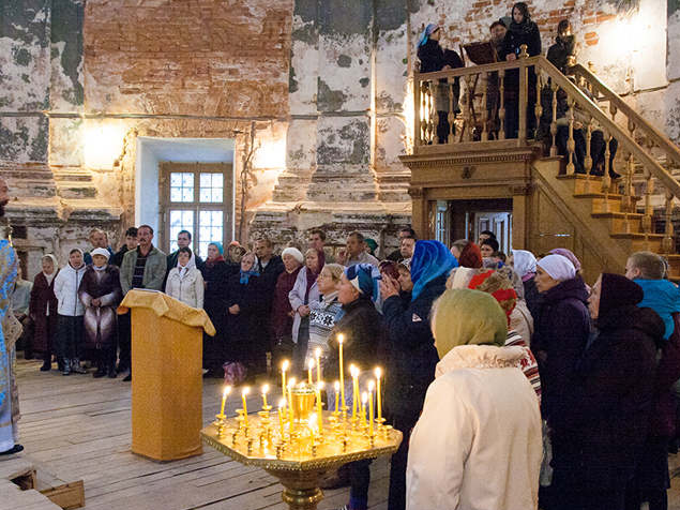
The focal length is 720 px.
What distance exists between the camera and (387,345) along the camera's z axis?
4.23m

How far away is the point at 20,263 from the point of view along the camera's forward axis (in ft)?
32.8

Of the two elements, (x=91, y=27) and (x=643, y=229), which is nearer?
(x=643, y=229)

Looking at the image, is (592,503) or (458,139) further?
(458,139)

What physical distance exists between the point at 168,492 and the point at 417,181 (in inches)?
191

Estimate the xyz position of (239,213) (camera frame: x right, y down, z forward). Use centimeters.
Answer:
(-149, -61, 1064)

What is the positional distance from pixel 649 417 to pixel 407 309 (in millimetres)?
1273

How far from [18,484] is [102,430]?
1645 mm

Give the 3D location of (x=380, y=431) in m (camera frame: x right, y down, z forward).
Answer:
(0.17, 0.72, 2.94)

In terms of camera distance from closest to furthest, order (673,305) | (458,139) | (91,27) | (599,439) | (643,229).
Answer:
(599,439), (673,305), (643,229), (458,139), (91,27)

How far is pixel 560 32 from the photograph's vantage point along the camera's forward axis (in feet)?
27.1

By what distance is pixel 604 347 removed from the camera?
3.23 metres

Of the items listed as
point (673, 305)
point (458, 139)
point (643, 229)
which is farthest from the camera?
point (458, 139)

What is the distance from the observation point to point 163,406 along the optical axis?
492cm

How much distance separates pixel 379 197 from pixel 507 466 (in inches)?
313

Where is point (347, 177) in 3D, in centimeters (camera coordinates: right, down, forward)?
(10, -110, 1019)

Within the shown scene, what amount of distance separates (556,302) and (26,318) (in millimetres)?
7375

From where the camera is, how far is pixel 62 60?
1035cm

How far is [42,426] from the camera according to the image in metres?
5.84

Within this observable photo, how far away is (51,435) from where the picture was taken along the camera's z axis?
18.4 ft

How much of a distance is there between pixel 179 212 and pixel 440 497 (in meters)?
9.59

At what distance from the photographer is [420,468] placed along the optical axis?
2207mm

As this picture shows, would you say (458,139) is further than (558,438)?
Yes
